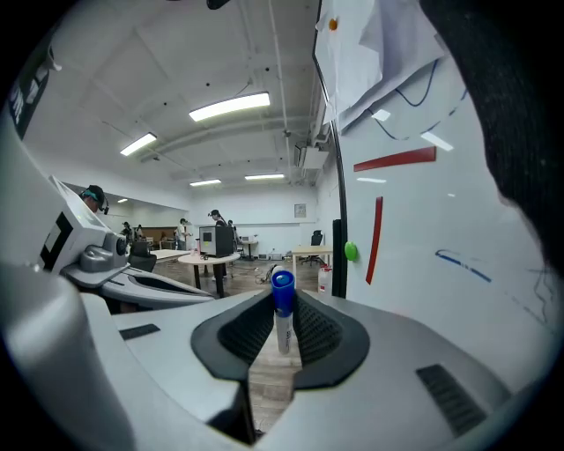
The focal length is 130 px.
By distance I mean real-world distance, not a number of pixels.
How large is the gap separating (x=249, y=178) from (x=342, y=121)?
4318 millimetres

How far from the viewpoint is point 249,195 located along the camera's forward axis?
15.820ft

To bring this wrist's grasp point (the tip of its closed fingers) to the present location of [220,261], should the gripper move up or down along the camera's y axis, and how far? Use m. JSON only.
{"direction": "down", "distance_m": 0.439}

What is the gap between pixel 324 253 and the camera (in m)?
2.494

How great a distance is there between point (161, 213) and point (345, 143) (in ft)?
23.097

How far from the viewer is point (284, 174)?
4021 mm

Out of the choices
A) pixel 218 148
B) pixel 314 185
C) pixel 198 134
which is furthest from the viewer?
pixel 314 185

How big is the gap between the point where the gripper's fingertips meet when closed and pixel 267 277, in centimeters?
307.9

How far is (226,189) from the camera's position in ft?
15.886

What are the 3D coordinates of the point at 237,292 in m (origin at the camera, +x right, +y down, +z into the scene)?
(-0.889, 1.274, 2.298)

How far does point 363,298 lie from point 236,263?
468.0cm

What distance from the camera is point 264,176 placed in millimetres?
4026

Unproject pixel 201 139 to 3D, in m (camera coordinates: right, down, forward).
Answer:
(-2.028, -2.087, 2.620)

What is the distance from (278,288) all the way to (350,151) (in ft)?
0.705

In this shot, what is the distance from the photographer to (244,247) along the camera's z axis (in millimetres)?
4958

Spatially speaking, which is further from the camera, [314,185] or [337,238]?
[314,185]

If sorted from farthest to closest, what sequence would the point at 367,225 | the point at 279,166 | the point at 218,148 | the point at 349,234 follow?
the point at 279,166
the point at 218,148
the point at 349,234
the point at 367,225

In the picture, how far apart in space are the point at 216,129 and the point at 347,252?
11.434 ft

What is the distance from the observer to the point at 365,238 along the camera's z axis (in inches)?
6.20

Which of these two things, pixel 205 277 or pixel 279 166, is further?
pixel 279 166

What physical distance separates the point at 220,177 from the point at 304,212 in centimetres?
338.6

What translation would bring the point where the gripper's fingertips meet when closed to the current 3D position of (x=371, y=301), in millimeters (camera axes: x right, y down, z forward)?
(112, 40, 25)

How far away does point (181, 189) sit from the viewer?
15.157ft

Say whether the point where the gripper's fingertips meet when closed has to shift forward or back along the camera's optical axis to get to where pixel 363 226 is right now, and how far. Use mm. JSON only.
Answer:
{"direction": "forward", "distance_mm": 55}

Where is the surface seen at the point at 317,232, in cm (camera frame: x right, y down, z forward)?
(102.6, 25.0, 403.6)

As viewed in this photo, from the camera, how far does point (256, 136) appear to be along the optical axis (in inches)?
106.72

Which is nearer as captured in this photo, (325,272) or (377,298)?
(377,298)
